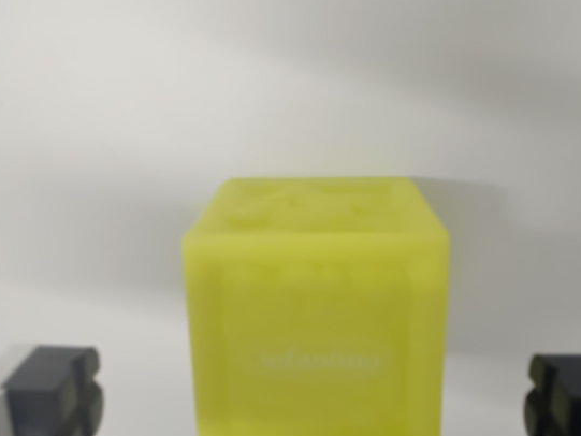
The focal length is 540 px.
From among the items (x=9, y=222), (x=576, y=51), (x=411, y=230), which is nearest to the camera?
(x=411, y=230)

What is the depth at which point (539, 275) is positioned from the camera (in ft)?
0.523

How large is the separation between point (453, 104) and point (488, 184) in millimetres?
25

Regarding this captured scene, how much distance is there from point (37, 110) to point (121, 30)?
3.3 cm

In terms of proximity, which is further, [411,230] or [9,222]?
[9,222]

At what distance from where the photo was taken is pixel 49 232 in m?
0.165

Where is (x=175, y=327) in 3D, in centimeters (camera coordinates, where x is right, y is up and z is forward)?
(-3.6, -3.4, 17.1)

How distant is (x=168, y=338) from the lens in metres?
0.172

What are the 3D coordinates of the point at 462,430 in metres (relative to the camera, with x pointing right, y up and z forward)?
(0.056, -0.069, 0.174)

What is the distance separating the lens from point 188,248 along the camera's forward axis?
0.359 ft

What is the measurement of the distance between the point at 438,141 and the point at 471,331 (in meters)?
0.060

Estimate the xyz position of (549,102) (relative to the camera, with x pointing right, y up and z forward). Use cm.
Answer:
(7.1, 3.2, 14.7)

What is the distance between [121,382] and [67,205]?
0.059 m

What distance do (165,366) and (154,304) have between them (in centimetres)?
2.1

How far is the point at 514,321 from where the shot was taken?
16.3 centimetres

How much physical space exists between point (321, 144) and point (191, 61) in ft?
0.137

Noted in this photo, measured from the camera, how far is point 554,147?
150mm

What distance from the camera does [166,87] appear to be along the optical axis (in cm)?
15.3

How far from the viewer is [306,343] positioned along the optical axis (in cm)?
11.3

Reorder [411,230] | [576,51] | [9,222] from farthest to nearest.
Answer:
[9,222], [576,51], [411,230]

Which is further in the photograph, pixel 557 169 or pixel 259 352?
pixel 557 169

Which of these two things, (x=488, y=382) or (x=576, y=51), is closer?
(x=576, y=51)

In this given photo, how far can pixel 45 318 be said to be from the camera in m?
0.173
